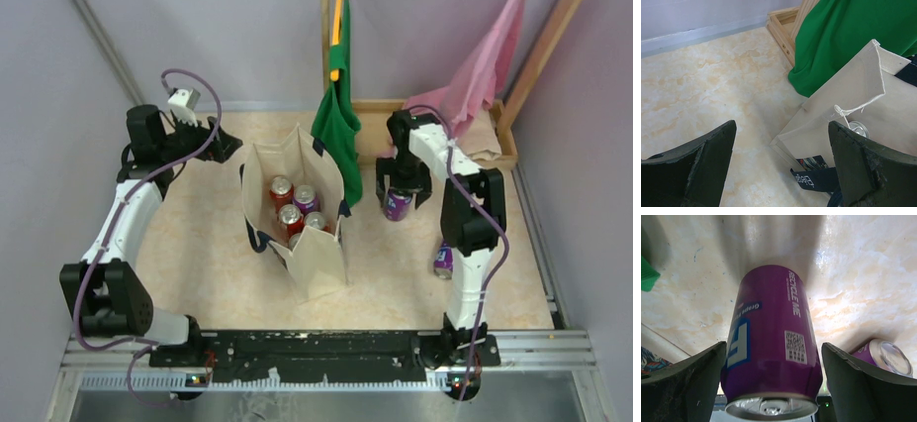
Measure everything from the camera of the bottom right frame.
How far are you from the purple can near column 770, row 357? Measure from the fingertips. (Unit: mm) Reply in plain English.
Measured at the fingertips, my distance to the purple can near column 770, row 357 is 57 mm.
